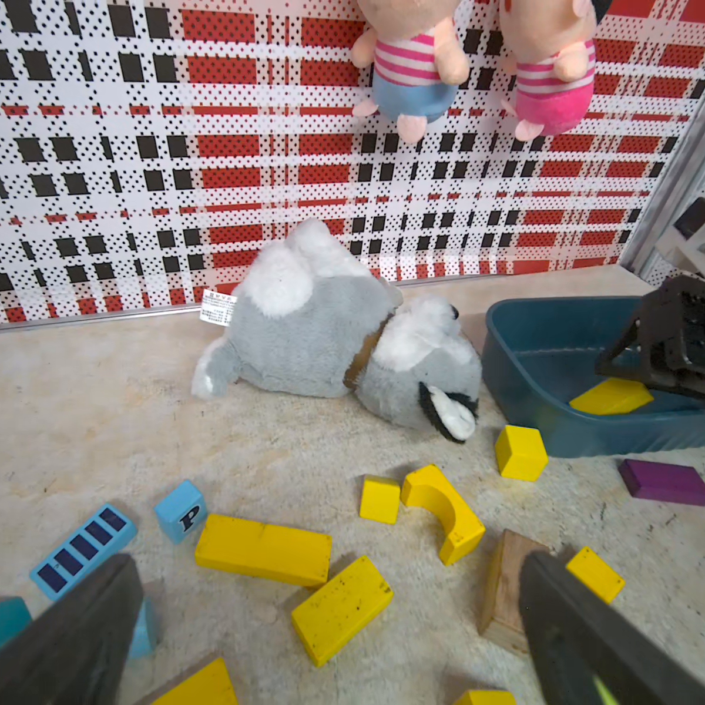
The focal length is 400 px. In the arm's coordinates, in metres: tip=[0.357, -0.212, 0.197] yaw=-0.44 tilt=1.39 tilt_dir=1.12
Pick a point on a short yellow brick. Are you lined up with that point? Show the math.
Short yellow brick: pixel (342, 609)
Spot straight below the gripper: below the picture
Error right in the picture: about 0.021 m
Error up in the picture: about 0.059 m
Picture right, in the arm's axes = (cos(yaw), sin(yaw)) = (cos(-0.44), sin(-0.44)) = (0.905, -0.426)
Picture up, in the arm's axes = (-sin(yaw), cos(yaw)) = (0.426, 0.905)
Move = error right * picture right + error up * picture up = 0.021 * (0.905, -0.426) + 0.059 * (0.426, 0.905) = (0.044, 0.044) m
Goal = tip + move = (0.357, -0.212) + (0.044, 0.044) = (0.401, -0.168) m
Distance to move = sqrt(0.044^2 + 0.044^2) = 0.062 m
Lined up (within 0.02 m)? 0.062 >= 0.02, so no
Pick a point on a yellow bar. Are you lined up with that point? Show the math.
Yellow bar: pixel (262, 550)
Spot straight below the gripper: below the picture
Error right in the picture: about -0.033 m
Error up in the picture: about 0.093 m
Picture right, in the arm's axes = (cos(yaw), sin(yaw)) = (cos(-0.44), sin(-0.44)) = (0.905, -0.426)
Picture up, in the arm's axes = (-sin(yaw), cos(yaw)) = (0.426, 0.905)
Move = error right * picture right + error up * picture up = -0.033 * (0.905, -0.426) + 0.093 * (0.426, 0.905) = (0.010, 0.098) m
Goal = tip + move = (0.357, -0.212) + (0.010, 0.098) = (0.367, -0.114) m
Distance to move = sqrt(0.010^2 + 0.098^2) = 0.099 m
Lined up (within 0.02 m)? 0.099 >= 0.02, so no
